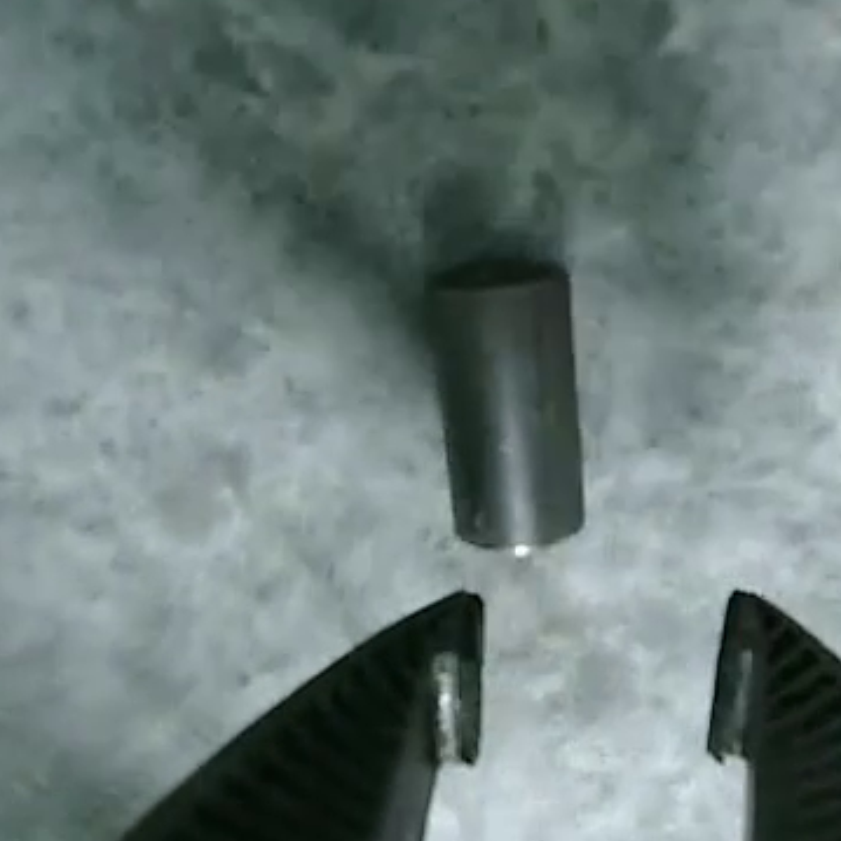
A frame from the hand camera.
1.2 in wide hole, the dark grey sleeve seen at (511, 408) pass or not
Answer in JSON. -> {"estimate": true}
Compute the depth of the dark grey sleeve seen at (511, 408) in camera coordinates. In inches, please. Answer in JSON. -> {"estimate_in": 5.3}
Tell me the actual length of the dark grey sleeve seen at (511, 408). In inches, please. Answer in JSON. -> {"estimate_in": 1.5}
